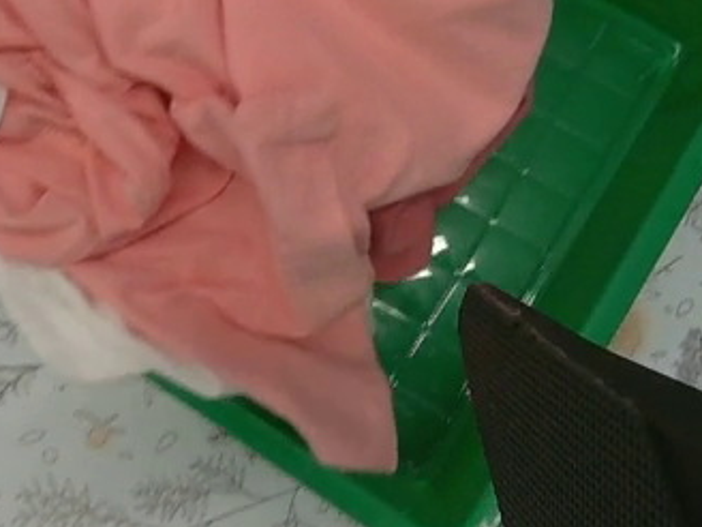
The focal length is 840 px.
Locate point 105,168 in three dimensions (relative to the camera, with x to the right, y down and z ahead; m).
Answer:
(-0.085, -0.033, 0.284)

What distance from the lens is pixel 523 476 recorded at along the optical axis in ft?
0.41

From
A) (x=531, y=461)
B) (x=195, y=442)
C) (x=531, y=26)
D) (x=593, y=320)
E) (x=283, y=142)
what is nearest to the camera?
(x=531, y=461)

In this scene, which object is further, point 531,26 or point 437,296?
point 437,296

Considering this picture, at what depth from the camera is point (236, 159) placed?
28.3cm

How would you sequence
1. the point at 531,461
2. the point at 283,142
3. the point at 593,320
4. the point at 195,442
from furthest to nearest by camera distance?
the point at 195,442 → the point at 593,320 → the point at 283,142 → the point at 531,461

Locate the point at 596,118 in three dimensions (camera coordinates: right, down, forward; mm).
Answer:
(102, -62, 369)

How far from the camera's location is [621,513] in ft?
0.31

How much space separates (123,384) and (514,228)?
0.583ft

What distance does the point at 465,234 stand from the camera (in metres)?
0.36

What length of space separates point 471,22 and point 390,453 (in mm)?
149

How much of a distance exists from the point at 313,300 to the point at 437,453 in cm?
10.2

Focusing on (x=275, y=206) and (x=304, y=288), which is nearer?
(x=275, y=206)

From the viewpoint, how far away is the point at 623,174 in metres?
0.36

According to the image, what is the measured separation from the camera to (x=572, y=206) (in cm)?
36.6

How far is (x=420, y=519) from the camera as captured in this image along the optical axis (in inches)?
11.86

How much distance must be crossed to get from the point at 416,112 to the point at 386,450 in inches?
4.64

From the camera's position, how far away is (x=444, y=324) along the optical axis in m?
0.36

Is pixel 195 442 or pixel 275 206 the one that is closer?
pixel 275 206

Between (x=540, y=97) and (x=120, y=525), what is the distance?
0.25 metres

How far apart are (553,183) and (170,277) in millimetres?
168

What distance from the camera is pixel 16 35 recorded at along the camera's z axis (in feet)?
0.89

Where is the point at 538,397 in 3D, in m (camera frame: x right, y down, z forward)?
(0.024, 0.018, 0.118)
